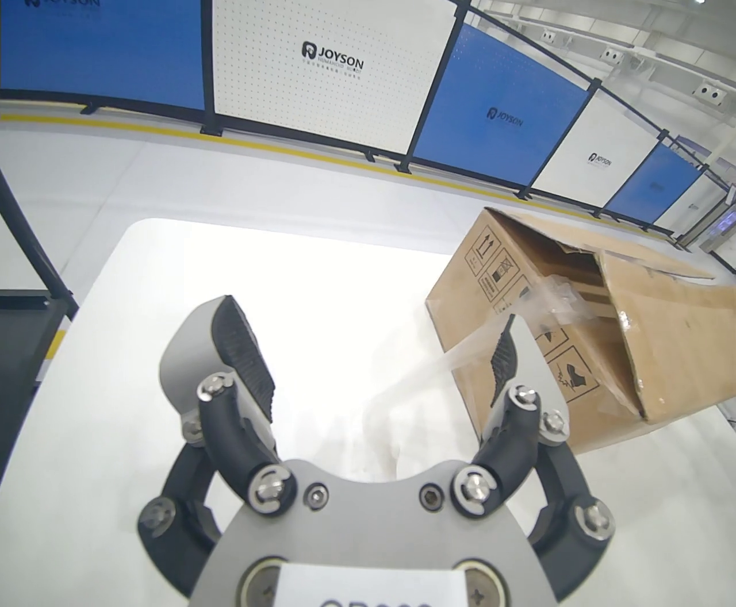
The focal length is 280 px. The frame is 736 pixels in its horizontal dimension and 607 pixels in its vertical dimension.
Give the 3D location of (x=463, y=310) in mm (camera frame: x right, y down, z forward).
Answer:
(105, 8, 325)

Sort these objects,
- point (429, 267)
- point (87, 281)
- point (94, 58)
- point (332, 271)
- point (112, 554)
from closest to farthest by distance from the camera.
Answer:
point (112, 554)
point (332, 271)
point (429, 267)
point (87, 281)
point (94, 58)

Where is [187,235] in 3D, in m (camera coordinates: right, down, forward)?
(-0.251, -0.091, 0.356)

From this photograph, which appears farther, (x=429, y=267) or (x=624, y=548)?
(x=429, y=267)

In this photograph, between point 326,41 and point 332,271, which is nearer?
point 332,271

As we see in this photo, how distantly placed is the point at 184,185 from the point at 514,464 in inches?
68.52

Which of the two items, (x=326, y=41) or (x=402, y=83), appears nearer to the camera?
(x=326, y=41)

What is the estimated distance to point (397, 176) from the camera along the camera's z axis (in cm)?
222.7

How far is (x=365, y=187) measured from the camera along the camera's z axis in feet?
6.37

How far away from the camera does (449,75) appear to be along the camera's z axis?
190.7 centimetres

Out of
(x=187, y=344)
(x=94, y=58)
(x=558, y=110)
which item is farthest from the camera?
(x=558, y=110)

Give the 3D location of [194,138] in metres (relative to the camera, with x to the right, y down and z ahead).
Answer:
(-1.155, -1.050, 1.676)

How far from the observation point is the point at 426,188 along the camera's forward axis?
89.07 inches

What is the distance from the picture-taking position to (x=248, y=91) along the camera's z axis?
1714mm

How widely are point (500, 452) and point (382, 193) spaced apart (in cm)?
205.0

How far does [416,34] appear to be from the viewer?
1.68 metres

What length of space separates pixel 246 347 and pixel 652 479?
511mm

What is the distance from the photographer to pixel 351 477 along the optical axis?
0.24 metres

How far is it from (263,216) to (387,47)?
4.691 ft

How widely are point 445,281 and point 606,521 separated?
0.31 metres

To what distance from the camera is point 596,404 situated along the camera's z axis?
0.18 metres

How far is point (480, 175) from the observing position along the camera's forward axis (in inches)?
103.41

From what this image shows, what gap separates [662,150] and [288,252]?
14.760ft
